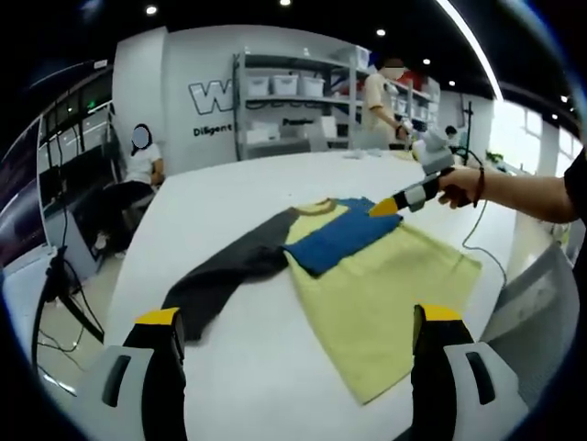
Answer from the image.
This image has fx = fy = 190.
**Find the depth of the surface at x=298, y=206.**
52.5 cm.

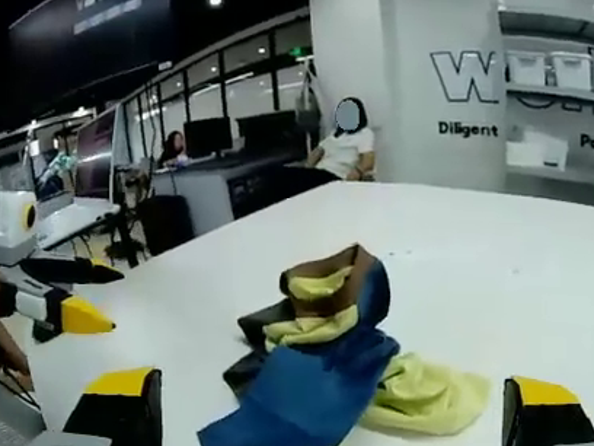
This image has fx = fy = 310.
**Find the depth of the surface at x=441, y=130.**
236.9 cm.

